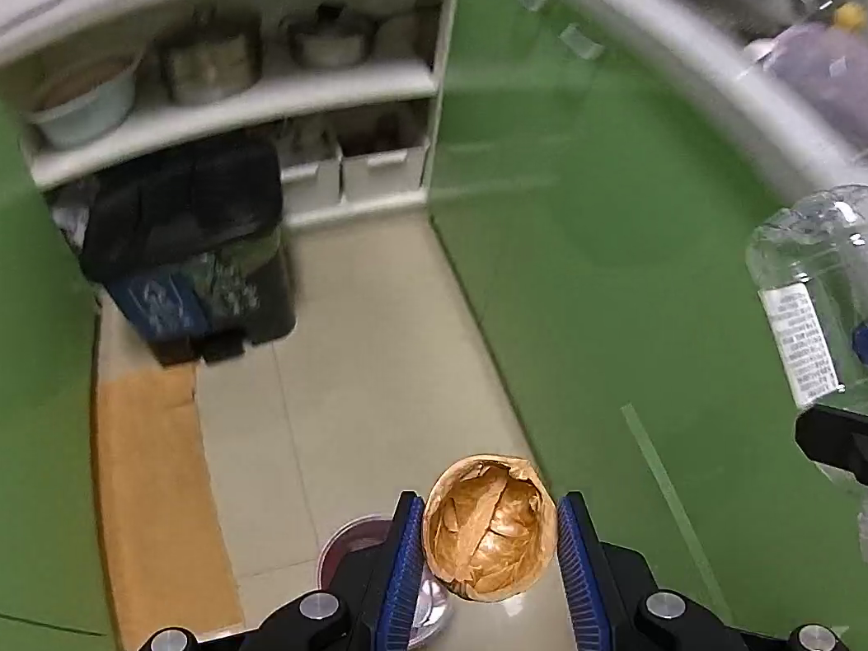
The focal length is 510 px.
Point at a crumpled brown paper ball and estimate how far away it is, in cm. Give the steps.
Pixel: (491, 540)
Endpoints: (490, 454), (490, 603)
Size in pixels = 603 - 454 = 149 px
Actual size: about 3.5 cm
Distance from the camera = focal length * actual size / size in pixels = 510 * 3.5 / 149 = 12.0 cm
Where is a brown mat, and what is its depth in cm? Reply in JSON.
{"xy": [157, 503], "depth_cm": 84.7}
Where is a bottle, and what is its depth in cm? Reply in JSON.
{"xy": [850, 339], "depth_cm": 15.4}
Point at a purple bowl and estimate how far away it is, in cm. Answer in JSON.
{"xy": [842, 83], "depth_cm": 36.3}
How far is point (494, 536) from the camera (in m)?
0.12
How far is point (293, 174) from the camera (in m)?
1.02
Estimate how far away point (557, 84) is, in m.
0.56
